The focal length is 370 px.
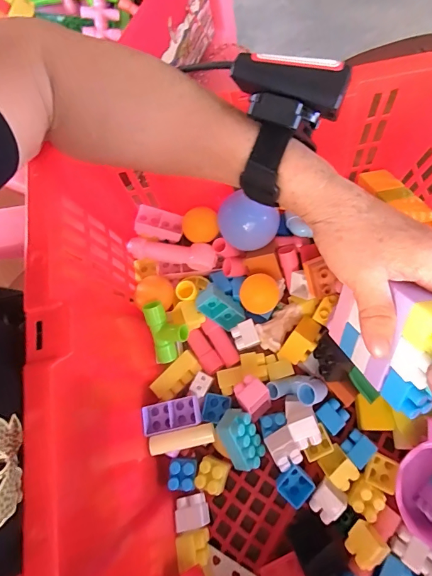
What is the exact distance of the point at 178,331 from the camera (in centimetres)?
35.0

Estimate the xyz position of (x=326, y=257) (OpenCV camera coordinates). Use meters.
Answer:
(0.069, -0.020, 0.225)

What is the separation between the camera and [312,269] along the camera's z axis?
12.85 inches

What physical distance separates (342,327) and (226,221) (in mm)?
144

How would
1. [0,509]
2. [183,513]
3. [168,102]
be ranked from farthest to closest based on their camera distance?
[183,513]
[168,102]
[0,509]

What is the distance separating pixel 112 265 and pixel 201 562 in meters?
0.25

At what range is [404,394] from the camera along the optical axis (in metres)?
0.23

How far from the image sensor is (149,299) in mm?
365

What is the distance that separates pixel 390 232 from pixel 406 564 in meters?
0.27

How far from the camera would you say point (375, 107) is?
0.30 m

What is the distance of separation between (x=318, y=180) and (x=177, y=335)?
0.643 ft

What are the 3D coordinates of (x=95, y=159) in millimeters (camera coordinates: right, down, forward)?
(-85, -92, 263)

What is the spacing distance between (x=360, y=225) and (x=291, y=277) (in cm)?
15.4

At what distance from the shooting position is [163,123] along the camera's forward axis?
230 mm

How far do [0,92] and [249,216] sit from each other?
0.674 ft

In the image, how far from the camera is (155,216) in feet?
1.28

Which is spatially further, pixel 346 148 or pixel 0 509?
pixel 346 148

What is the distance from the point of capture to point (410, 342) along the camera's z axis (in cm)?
21.7

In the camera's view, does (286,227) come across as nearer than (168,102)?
No

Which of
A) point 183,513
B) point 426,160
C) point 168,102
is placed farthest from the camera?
point 183,513

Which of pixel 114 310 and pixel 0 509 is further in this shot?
pixel 114 310

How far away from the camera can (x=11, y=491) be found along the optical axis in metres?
0.21

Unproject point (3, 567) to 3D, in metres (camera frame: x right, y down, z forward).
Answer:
(-0.099, 0.130, 0.206)
